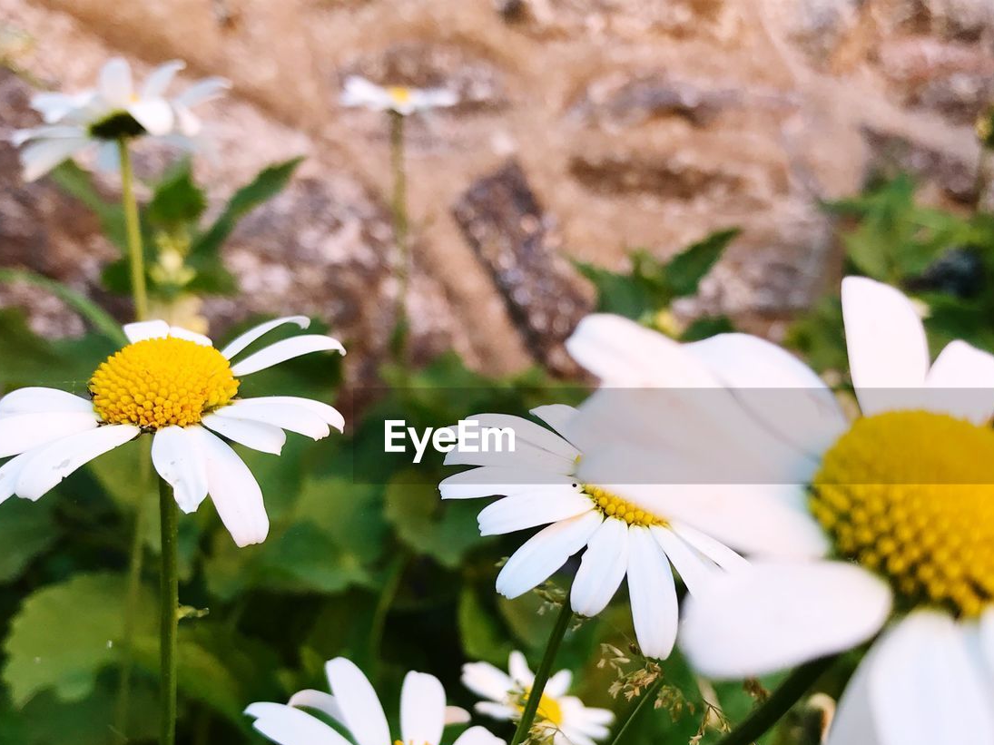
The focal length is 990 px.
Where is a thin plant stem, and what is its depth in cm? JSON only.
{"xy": [399, 230], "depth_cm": 26.2}
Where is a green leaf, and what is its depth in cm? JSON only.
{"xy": [69, 637], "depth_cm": 17.3}
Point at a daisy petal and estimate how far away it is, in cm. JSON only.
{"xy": [934, 720], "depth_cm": 6.6}
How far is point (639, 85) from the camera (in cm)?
31.2
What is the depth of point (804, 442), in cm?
8.3
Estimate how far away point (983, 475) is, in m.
0.08
